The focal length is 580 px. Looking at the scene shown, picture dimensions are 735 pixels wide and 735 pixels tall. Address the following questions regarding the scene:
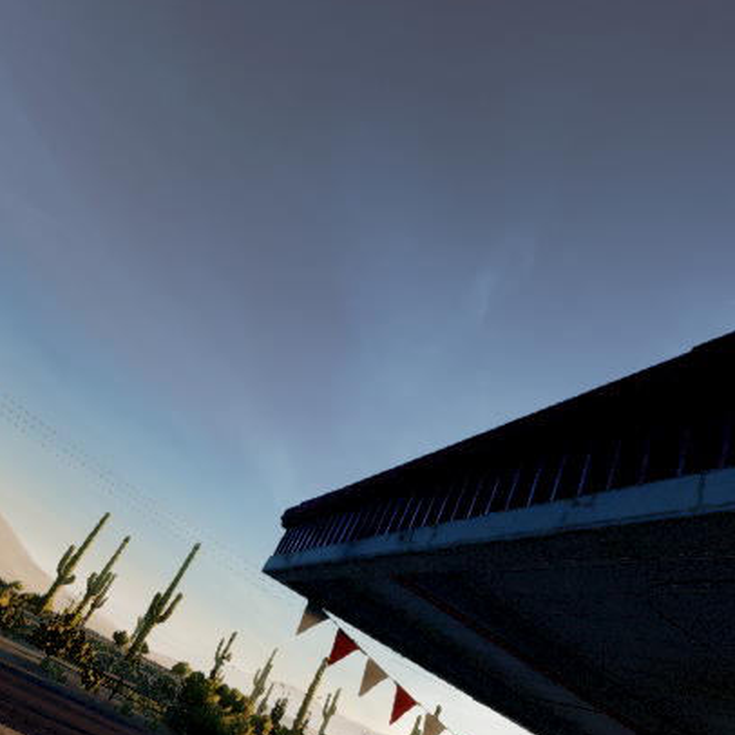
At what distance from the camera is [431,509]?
157 inches

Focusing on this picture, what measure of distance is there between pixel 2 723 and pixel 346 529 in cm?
1107

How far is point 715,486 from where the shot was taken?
6.95ft

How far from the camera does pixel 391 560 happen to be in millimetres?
4104

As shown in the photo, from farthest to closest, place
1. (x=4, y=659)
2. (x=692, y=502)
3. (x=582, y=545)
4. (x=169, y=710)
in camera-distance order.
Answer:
(x=169, y=710) > (x=4, y=659) > (x=582, y=545) > (x=692, y=502)

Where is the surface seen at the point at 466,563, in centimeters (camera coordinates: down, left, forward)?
(124, -61, 351)

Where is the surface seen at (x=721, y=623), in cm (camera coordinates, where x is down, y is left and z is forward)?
(154, -208, 335)

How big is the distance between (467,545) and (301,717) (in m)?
54.4

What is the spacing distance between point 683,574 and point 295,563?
3.68m

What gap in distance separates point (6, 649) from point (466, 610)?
23.1 meters

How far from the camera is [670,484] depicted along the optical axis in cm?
230

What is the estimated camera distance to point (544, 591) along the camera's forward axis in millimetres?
4143

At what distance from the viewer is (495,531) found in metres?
3.13

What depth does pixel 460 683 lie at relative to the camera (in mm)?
7008

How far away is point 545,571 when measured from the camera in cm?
385

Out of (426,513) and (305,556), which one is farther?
(305,556)

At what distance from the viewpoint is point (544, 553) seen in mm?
2906

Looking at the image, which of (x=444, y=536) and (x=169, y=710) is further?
(x=169, y=710)

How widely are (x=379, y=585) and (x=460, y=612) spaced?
1447 millimetres

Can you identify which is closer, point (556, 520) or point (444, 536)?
point (556, 520)

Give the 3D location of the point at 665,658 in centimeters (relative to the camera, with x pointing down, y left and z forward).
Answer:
(217, -218, 415)

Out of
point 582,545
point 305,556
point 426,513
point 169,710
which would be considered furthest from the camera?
point 169,710

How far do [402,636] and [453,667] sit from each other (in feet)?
2.67
